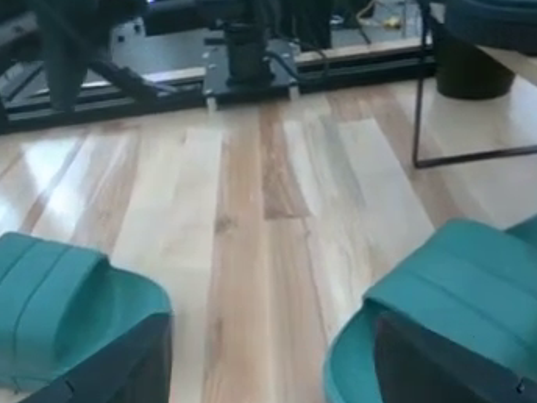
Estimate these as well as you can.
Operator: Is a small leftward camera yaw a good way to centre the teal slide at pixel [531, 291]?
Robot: no
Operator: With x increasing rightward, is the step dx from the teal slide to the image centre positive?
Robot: no
